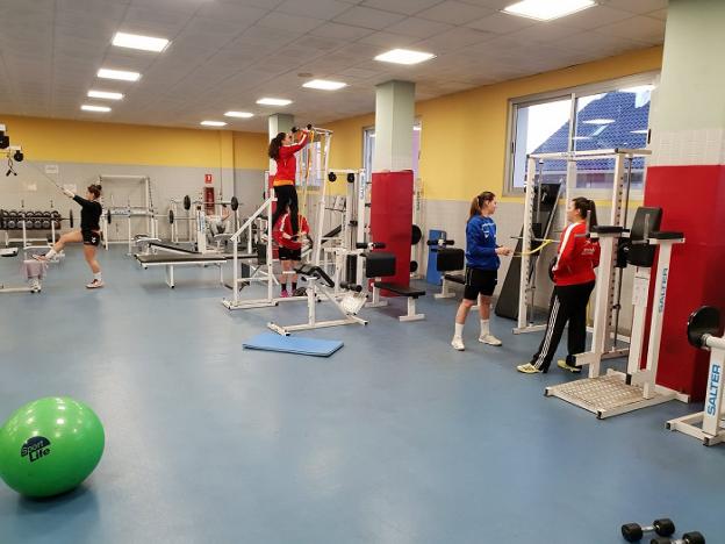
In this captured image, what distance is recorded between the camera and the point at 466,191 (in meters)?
7.69

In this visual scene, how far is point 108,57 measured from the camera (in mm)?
6250

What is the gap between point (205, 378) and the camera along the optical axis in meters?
3.94

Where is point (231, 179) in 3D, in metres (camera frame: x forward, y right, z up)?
(14.24, -3.53, 2.50)

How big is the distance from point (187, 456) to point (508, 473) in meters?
1.67

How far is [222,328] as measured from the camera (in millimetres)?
5348

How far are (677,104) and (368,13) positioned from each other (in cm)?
252

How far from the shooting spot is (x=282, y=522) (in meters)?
2.24

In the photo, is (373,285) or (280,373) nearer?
(280,373)

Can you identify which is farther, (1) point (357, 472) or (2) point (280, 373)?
(2) point (280, 373)

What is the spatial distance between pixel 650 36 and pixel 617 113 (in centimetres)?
96

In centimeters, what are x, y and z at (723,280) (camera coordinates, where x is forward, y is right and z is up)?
(366, 250, -6)

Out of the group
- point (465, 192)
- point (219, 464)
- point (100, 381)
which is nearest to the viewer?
point (219, 464)

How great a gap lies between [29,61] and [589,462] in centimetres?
737

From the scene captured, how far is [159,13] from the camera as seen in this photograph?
4.66 meters

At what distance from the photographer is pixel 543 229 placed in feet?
19.9

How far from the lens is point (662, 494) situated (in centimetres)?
255

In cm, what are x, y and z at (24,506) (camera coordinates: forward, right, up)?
(232, -149, -103)

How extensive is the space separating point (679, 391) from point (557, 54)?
12.0 feet

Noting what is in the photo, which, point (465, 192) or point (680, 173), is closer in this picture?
point (680, 173)

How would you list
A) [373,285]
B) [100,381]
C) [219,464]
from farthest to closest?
[373,285], [100,381], [219,464]

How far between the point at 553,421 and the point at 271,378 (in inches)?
78.9

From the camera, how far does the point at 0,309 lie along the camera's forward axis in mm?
5805
